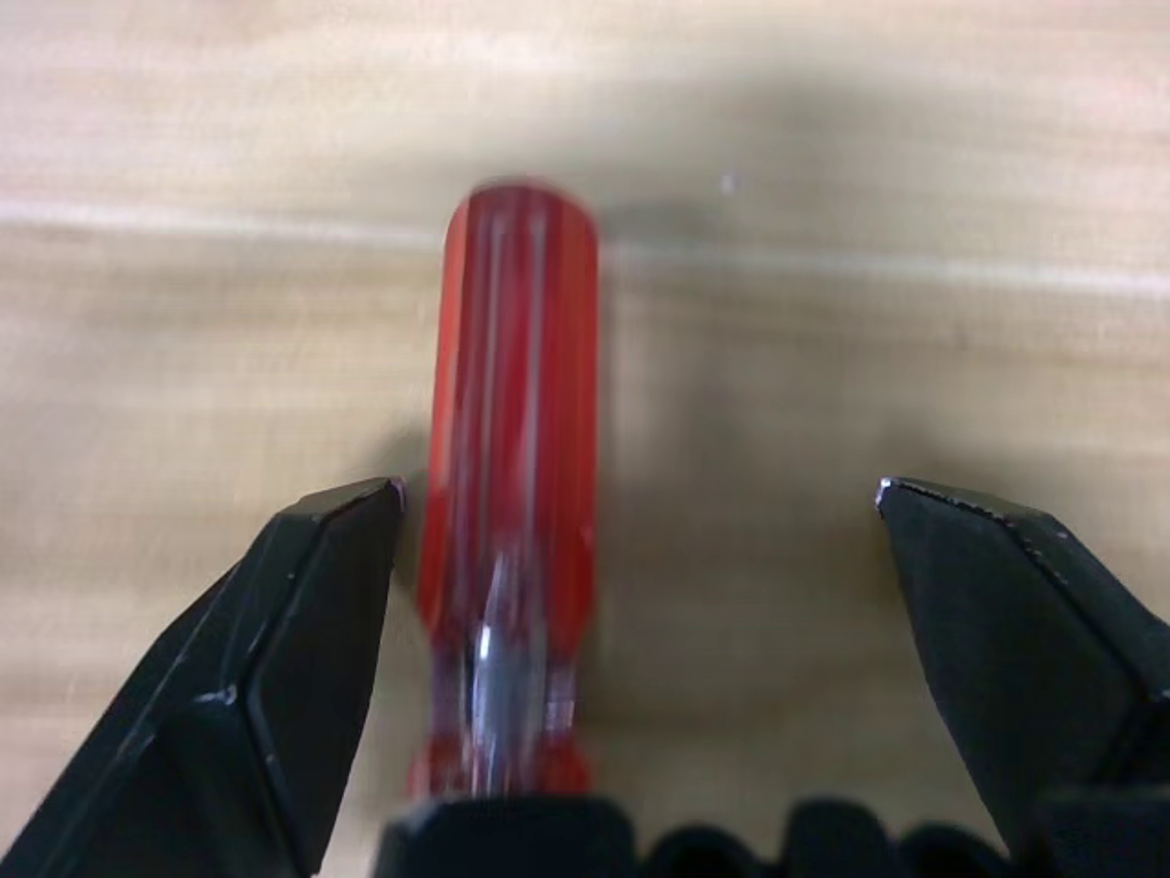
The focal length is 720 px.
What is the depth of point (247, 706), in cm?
6.1
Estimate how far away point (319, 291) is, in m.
0.12
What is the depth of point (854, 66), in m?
0.13
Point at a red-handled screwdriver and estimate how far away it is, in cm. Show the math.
Position in the image: (507, 460)
Endpoints: (428, 489), (594, 492)
Size in pixels = sqrt((594 - 428)^2 + (492 - 489)^2) = 166 px
True size ≈ 2.1 cm
Distance = focal length * true size / size in pixels = 720 * 2.1 / 166 = 9.1 cm
